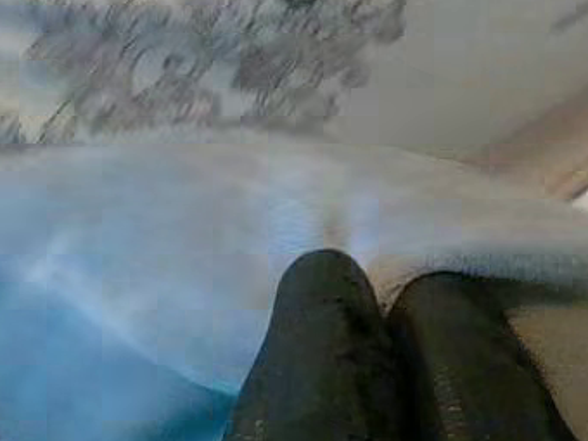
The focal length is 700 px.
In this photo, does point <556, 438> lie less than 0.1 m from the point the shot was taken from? yep
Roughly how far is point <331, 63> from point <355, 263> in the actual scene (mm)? around 455 mm
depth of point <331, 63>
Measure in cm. around 52.8 cm
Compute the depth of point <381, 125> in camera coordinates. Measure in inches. around 20.8 in
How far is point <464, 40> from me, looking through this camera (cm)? around 53.3 cm
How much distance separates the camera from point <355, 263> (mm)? around 91 mm
